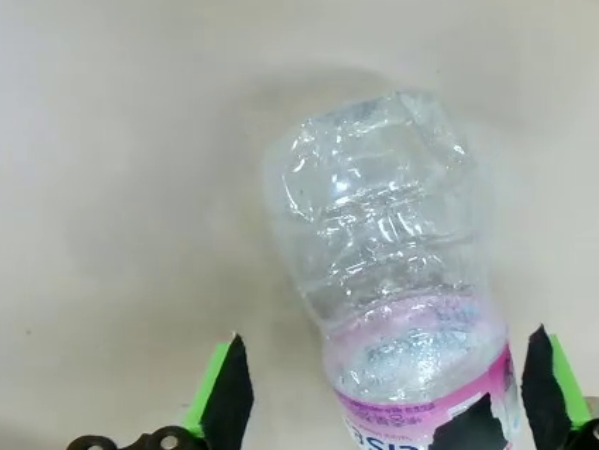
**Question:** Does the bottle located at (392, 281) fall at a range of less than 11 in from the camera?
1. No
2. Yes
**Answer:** 2

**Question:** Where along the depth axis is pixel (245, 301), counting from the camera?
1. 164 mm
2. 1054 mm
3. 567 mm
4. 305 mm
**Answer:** 1

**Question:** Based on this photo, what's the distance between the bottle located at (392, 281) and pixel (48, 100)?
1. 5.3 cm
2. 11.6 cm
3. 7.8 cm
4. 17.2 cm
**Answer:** 2

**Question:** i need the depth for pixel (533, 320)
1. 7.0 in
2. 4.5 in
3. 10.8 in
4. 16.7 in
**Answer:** 1

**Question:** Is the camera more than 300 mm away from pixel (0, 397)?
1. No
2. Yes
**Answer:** 1

